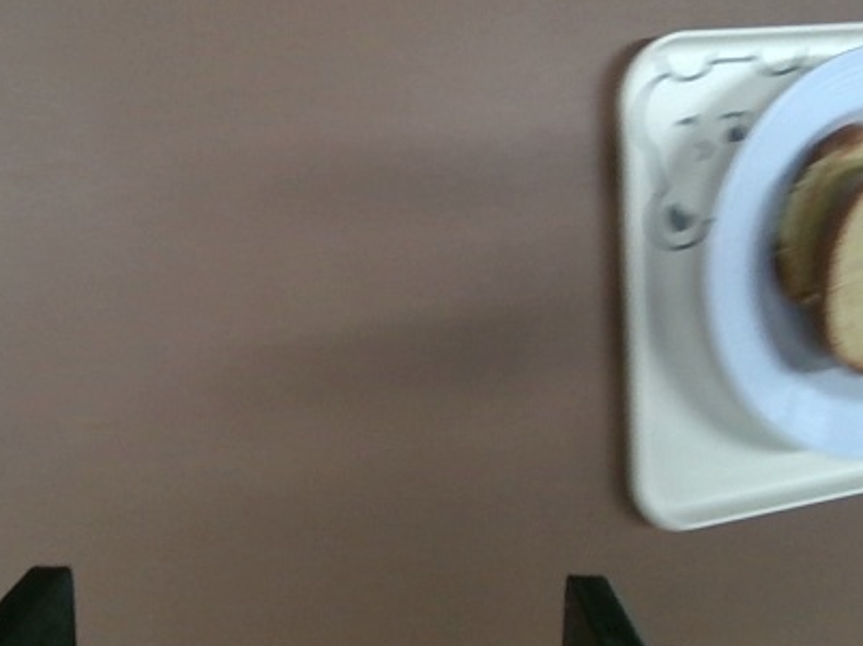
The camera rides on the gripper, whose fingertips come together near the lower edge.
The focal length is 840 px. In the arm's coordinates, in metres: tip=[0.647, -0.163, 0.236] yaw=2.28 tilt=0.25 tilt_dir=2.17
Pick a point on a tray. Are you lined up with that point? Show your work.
Tray: pixel (707, 466)
Going straight down, the gripper lands at: (228, 380)
Gap right in the picture: about 0.265 m
Gap up in the picture: about -0.066 m
Picture right, in the arm's axes = (cos(yaw), sin(yaw)) = (cos(2.28), sin(2.28)) = (-0.651, 0.759)
Picture up, in the arm's axes = (-sin(yaw), cos(yaw)) = (-0.759, -0.651)
Move = gap right * picture right + gap up * picture up = 0.265 * (-0.651, 0.759) + (-0.066) * (-0.759, -0.651) = (-0.122, 0.244) m
Goal = tip + move = (0.647, -0.163) + (-0.122, 0.244) = (0.525, 0.081) m
Length of the move = sqrt((-0.122)^2 + 0.244^2) = 0.273 m
Lined up (within 0.02 m)? 0.273 >= 0.02, so no
